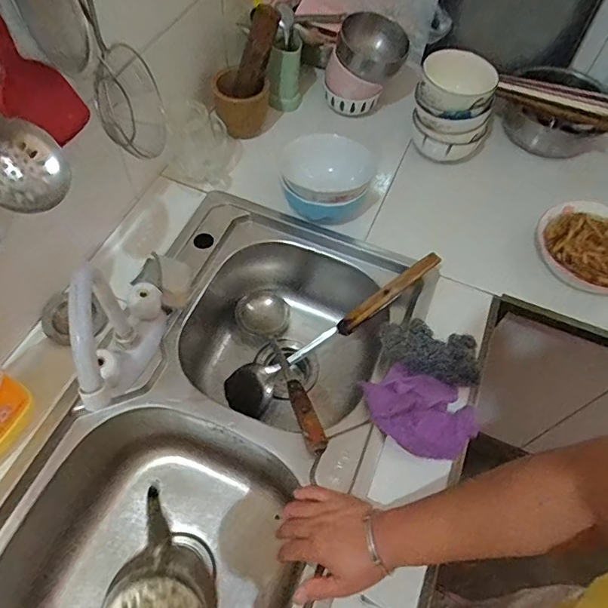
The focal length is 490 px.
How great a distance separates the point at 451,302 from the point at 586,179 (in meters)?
0.47

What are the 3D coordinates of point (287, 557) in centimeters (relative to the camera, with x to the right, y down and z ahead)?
(-1.8, 28.7, 55.3)

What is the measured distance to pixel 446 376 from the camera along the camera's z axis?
0.65 metres

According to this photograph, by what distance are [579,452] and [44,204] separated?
0.55m

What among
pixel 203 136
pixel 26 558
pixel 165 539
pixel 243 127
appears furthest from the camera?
pixel 243 127

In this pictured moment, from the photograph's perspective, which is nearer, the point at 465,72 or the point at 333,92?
the point at 465,72

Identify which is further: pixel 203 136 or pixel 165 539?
pixel 203 136

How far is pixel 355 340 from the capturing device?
33.49 inches

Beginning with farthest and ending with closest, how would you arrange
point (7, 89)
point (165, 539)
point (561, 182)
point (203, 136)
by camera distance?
point (561, 182)
point (203, 136)
point (7, 89)
point (165, 539)

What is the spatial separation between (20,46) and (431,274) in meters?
0.58

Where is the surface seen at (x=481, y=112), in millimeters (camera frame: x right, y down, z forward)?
(286, -309, 786)

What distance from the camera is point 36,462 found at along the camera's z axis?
2.030ft

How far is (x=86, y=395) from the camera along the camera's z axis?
0.41 meters

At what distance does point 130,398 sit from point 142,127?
1.223 feet

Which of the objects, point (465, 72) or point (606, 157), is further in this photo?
point (606, 157)

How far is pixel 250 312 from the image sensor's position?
840 mm

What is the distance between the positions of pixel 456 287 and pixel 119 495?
590 millimetres

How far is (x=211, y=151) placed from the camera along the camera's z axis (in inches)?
31.36

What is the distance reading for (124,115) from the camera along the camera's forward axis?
0.67m

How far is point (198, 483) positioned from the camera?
2.426ft

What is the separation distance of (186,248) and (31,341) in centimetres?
25.3

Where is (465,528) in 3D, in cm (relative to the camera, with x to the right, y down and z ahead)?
(14.9, 20.6, 44.9)

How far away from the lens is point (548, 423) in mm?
1113
